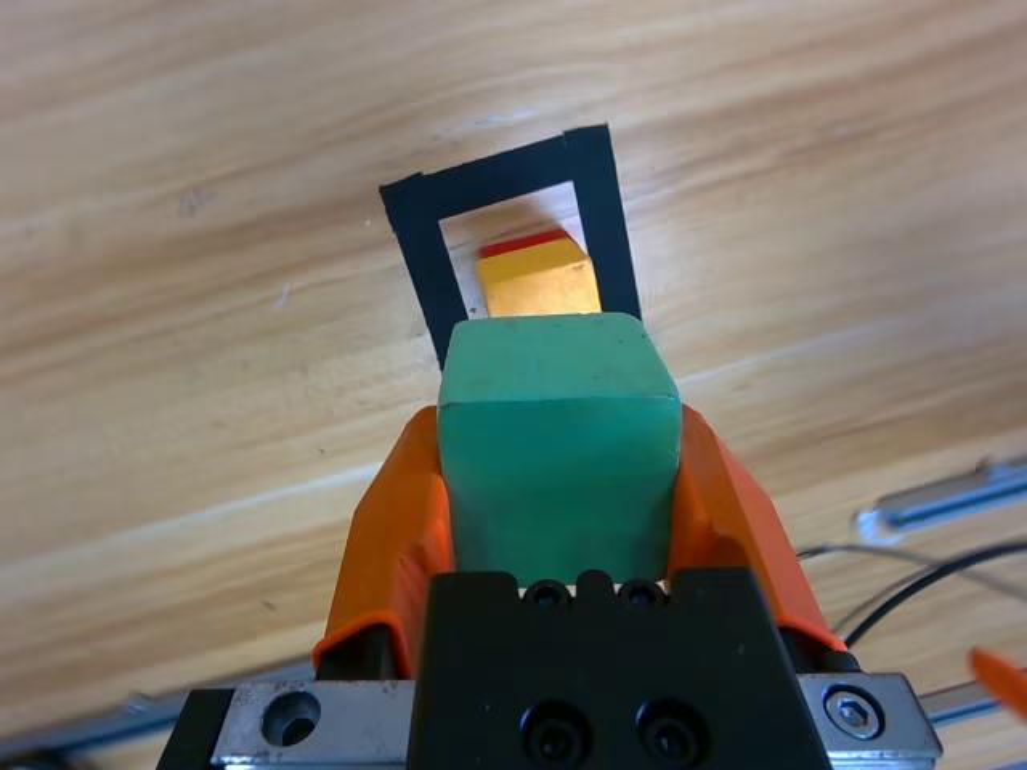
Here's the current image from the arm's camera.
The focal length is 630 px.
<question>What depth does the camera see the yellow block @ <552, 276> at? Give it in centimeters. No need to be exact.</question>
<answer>~22 cm</answer>
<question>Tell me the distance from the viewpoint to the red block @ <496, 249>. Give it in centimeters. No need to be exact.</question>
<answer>~29 cm</answer>
